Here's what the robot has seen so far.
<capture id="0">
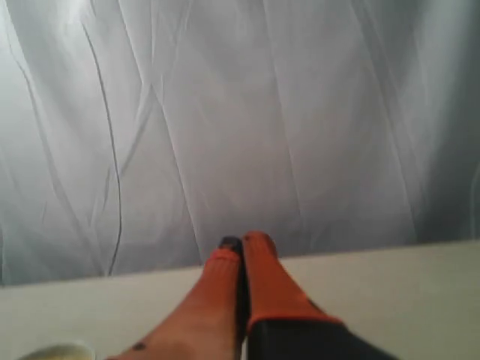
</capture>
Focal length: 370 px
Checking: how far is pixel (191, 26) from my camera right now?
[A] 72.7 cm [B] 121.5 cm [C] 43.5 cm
[A]
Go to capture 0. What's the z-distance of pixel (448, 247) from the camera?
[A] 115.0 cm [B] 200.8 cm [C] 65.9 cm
[C]
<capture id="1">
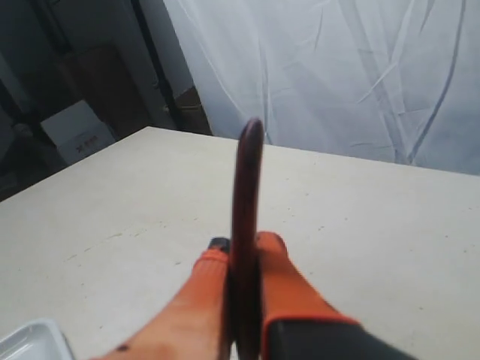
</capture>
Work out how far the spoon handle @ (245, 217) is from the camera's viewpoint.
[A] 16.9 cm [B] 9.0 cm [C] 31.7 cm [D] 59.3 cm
[B]
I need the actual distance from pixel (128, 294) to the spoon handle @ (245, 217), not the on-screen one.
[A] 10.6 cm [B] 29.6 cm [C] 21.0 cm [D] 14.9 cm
[B]
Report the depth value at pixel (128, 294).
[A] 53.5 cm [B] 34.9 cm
[B]
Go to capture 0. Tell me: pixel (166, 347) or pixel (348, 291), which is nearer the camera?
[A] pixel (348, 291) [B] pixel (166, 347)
[B]
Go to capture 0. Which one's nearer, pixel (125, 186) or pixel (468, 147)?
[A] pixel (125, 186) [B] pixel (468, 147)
[B]
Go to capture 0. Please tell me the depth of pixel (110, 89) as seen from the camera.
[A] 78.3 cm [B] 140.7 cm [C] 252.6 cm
[A]
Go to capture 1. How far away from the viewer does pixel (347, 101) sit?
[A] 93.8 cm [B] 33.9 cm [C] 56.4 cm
[C]
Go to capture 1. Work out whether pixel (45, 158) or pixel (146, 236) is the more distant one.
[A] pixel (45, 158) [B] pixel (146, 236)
[A]
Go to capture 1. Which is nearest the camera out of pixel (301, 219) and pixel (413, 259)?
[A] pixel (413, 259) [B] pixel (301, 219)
[A]
